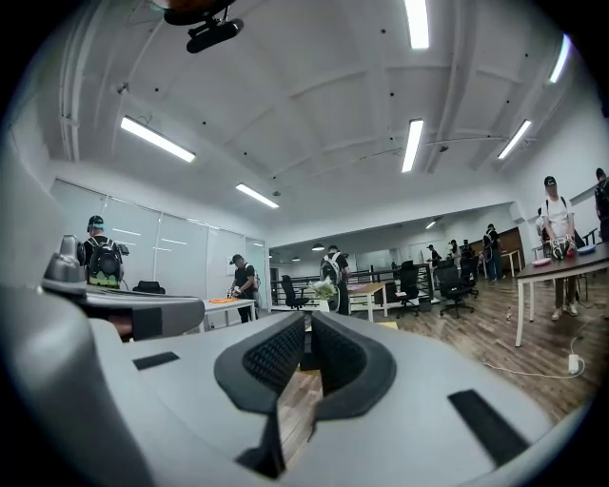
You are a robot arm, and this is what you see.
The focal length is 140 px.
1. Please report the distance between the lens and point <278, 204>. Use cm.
360.1 cm from the camera.
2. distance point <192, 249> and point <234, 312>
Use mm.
~1830 mm
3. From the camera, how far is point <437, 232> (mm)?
That's 4704 mm.
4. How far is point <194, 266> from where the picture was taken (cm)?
The camera is 260.7 cm from point <194, 266>.
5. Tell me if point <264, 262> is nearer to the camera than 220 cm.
no
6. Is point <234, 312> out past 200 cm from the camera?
yes
